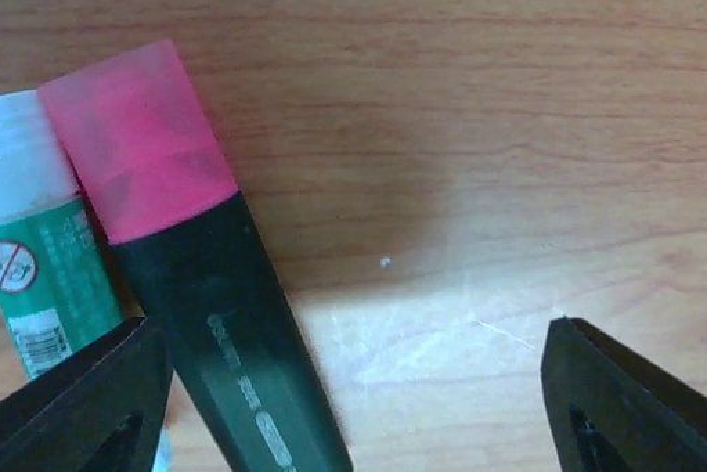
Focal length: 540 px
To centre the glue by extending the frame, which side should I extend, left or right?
left
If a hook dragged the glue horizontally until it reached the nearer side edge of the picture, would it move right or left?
left
